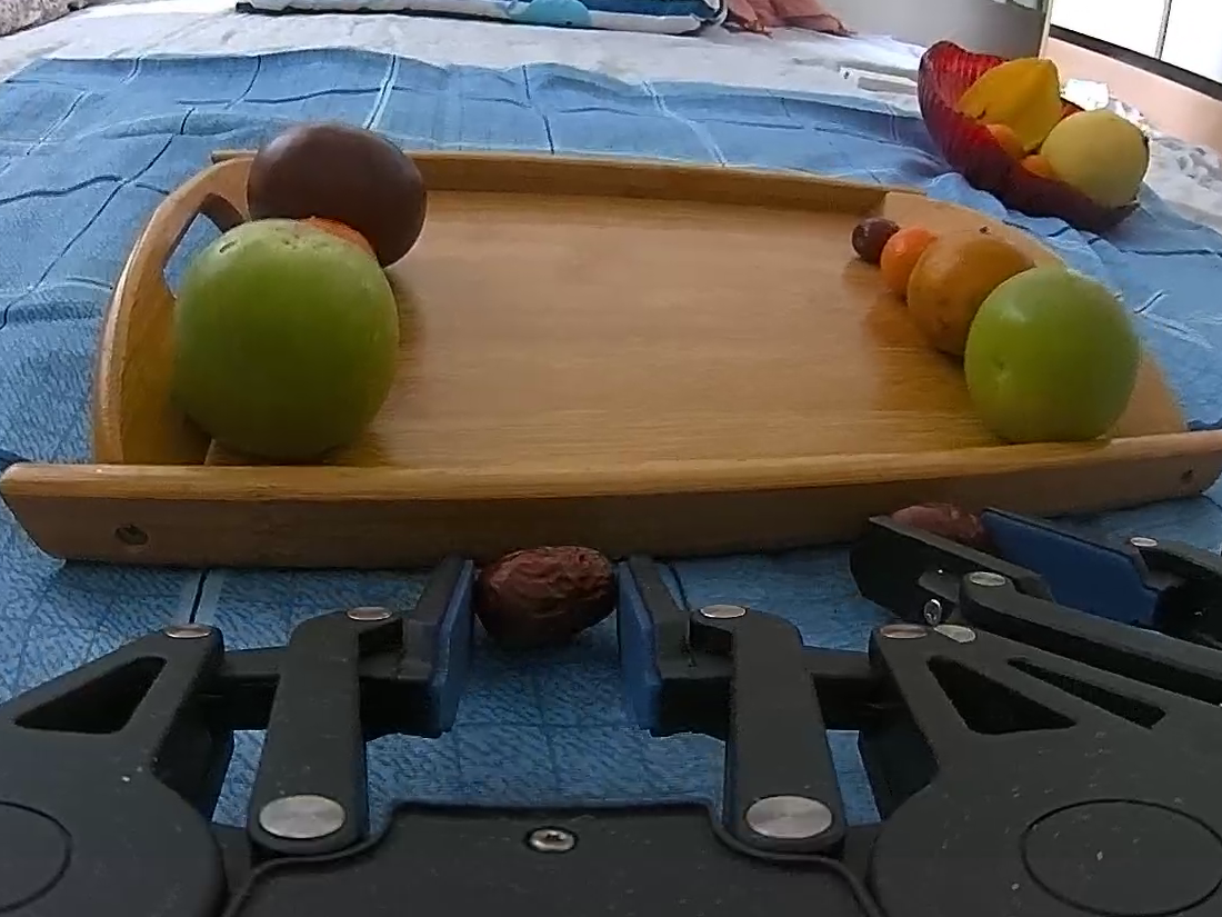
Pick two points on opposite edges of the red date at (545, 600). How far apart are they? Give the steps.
Physical size ~ 1.9 cm
Opposite edges: (539, 548), (551, 645)
Apparent size = sqrt((551 - 539)**2 + (645 - 548)**2) = 98 px
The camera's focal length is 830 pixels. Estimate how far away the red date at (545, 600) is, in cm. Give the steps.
Depth = focal length * physical size / apparent size = 830 * 1.9 / 98 = 16.1 cm
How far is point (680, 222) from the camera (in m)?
0.380
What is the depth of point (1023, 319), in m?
0.220
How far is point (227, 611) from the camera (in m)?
0.163
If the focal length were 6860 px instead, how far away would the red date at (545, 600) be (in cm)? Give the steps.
Depth = focal length * physical size / apparent size = 6860 * 1.9 / 98 = 133.0 cm
